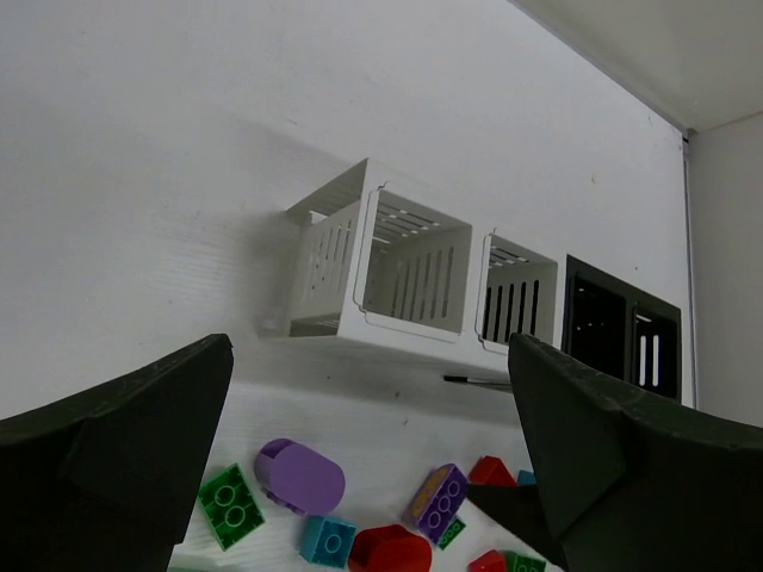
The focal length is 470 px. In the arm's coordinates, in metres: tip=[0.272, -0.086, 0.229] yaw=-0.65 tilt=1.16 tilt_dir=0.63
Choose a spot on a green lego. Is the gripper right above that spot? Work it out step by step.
Green lego: at (227, 499)
Where the gripper would land: (206, 363)
Offset right in the image ≈ 0.015 m
Offset up in the image ≈ -0.091 m
Image right, in the arm's axes = (cos(yaw), sin(yaw)) = (cos(-0.65), sin(-0.65)) = (0.796, -0.605)
Image up, in the arm's axes = (-sin(yaw), cos(yaw)) = (0.605, 0.796)
Move = offset right × image right + offset up × image up = 0.015 × (0.796, -0.605) + (-0.091) × (0.605, 0.796) = (-0.043, -0.082) m
Target = tip + move = (0.272, -0.086) + (-0.043, -0.082) = (0.229, -0.168) m
Distance to move = √((-0.043)² + (-0.082)²) = 0.093 m
Lined up (within 0.02 m)? 0.093 ≥ 0.02, so no
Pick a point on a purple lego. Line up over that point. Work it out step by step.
Purple lego: at (298, 477)
Where the gripper would land: (206, 363)
Offset right in the image ≈ 0.062 m
Offset up in the image ≈ -0.080 m
Image right, in the arm's axes = (cos(yaw), sin(yaw)) = (cos(-0.65), sin(-0.65)) = (0.796, -0.605)
Image up, in the arm's axes = (-sin(yaw), cos(yaw)) = (0.605, 0.796)
Move = offset right × image right + offset up × image up = 0.062 × (0.796, -0.605) + (-0.080) × (0.605, 0.796) = (0.001, -0.101) m
Target = tip + move = (0.272, -0.086) + (0.001, -0.101) = (0.273, -0.187) m
Distance to move = √(0.001² + (-0.101)²) = 0.101 m
Lined up before moving (within 0.02 m)? 0.101 ≥ 0.02, so no
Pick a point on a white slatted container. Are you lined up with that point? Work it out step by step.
White slatted container: at (401, 280)
Where the gripper would land: (206, 363)
Offset right in the image ≈ 0.134 m
Offset up in the image ≈ 0.065 m
Image right, in the arm's axes = (cos(yaw), sin(yaw)) = (cos(-0.65), sin(-0.65)) = (0.796, -0.605)
Image up, in the arm's axes = (-sin(yaw), cos(yaw)) = (0.605, 0.796)
Move = offset right × image right + offset up × image up = 0.134 × (0.796, -0.605) + 0.065 × (0.605, 0.796) = (0.146, -0.029) m
Target = tip + move = (0.272, -0.086) + (0.146, -0.029) = (0.418, -0.115) m
Distance to move = √(0.146² + (-0.029)²) = 0.149 m
Lined up (within 0.02 m)? 0.149 ≥ 0.02, so no
